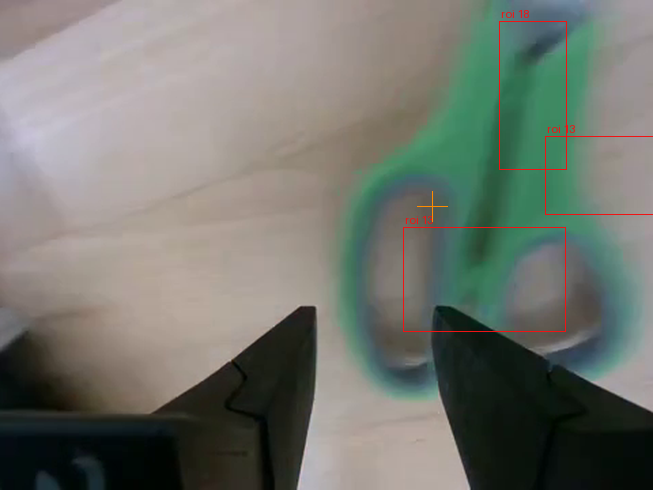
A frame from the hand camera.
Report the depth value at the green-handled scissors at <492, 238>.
114 millimetres.
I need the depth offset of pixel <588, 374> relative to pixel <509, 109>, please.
29 millimetres.
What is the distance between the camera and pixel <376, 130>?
105 millimetres.
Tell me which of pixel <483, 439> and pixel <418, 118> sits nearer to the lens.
Pixel <483, 439>.
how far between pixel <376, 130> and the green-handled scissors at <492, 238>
41 millimetres.
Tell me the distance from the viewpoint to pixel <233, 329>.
135 millimetres.
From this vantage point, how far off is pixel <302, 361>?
91 millimetres.
